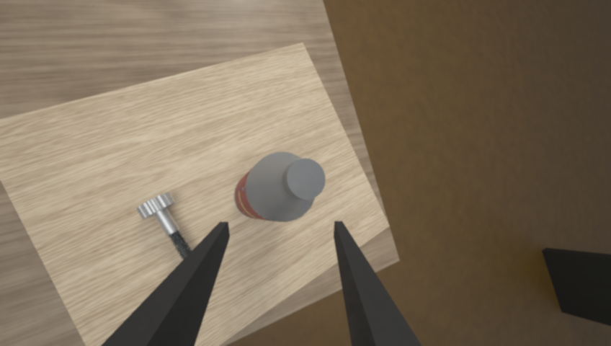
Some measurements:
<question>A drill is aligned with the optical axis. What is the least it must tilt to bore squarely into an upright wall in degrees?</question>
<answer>67°</answer>
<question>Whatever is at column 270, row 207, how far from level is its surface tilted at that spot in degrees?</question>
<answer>62°</answer>
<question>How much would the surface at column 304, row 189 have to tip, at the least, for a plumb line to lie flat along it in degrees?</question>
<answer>90°</answer>
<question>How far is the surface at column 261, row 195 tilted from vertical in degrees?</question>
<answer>28°</answer>
